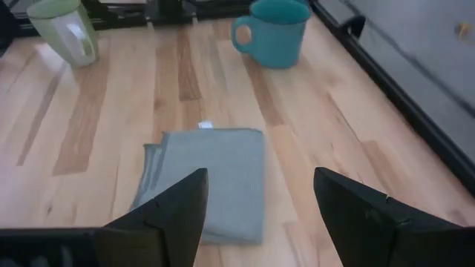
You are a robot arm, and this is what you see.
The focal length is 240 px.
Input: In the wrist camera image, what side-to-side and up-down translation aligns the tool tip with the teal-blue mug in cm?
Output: Jog 5.4 centimetres to the right and 6.2 centimetres up.
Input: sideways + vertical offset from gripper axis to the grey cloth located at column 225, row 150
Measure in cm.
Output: The alignment correction needed for the grey cloth located at column 225, row 150 in the tool frame is 2.9 centimetres to the left and 8.1 centimetres down.
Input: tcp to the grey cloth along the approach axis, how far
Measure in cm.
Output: The grey cloth: 20.7 centimetres.
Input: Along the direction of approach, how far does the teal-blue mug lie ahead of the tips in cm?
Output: 36.3 centimetres along the approach axis.
